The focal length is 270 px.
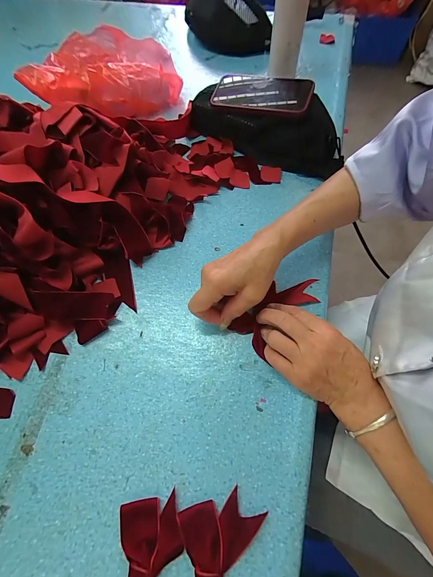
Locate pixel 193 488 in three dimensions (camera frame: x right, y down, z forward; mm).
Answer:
(-25, 214, 288)

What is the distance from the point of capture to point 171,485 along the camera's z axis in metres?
0.29

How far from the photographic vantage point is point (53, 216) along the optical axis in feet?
1.14

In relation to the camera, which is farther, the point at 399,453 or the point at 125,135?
the point at 125,135

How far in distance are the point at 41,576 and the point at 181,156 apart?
1.901 feet

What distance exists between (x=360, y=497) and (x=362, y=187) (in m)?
0.39

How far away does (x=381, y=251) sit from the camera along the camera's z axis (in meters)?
1.12

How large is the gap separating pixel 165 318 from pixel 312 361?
192 millimetres

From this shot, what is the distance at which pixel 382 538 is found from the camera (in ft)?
1.08

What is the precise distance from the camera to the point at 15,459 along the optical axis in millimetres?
305

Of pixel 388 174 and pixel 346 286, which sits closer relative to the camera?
pixel 388 174

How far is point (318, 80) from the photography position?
0.57 m

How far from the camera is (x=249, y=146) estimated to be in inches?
18.65

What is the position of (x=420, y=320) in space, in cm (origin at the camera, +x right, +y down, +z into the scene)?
(18.3, 2.9, 24.1)

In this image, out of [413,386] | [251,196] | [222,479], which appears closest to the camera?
[413,386]

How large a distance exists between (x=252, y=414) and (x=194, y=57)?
2.559 feet

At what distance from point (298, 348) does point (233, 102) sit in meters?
0.41

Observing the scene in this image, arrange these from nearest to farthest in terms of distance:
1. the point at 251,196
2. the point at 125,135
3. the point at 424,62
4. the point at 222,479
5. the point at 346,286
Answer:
1. the point at 222,479
2. the point at 125,135
3. the point at 251,196
4. the point at 346,286
5. the point at 424,62

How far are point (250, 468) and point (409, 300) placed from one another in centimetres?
23.8

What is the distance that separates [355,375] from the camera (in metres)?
0.29

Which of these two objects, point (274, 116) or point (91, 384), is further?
point (274, 116)

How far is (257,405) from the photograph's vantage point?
1.047 ft

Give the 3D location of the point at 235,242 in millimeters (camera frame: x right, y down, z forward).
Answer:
(29, -72, 416)
